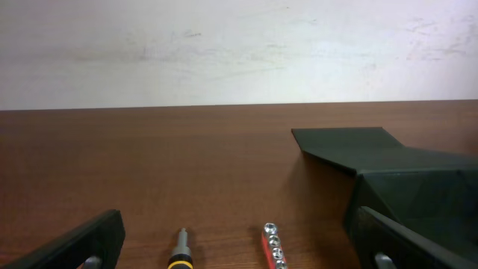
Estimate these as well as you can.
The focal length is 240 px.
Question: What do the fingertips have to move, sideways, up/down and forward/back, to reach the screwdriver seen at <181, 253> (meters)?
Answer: It needs 0.058 metres left, 0.144 metres down and 0.096 metres forward.

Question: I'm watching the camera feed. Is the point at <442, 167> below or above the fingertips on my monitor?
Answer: In the picture, the point at <442, 167> is above the fingertips.

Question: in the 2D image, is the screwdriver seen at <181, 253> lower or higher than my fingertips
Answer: The screwdriver seen at <181, 253> is lower in the 2D image.

